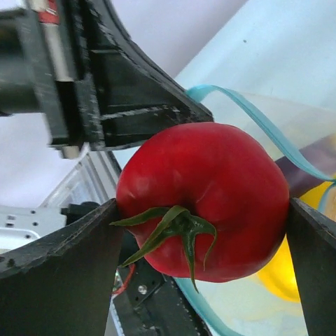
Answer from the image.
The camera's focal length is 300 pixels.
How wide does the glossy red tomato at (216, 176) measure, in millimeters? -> About 75 millimeters
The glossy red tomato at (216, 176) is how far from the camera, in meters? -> About 0.119 meters
